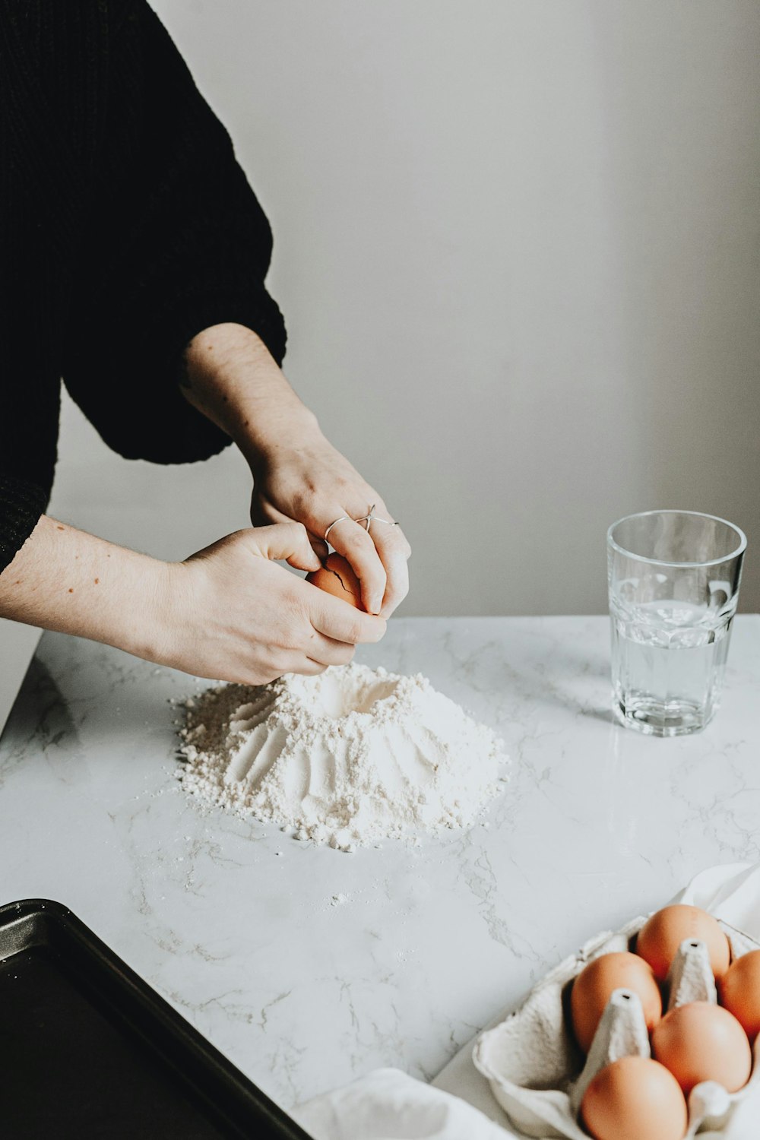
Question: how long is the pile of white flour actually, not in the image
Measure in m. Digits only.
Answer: 0.195

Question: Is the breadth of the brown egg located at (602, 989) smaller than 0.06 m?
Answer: yes

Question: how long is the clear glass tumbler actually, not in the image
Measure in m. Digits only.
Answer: 0.145

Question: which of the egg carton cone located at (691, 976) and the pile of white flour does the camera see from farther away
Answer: pile of white flour

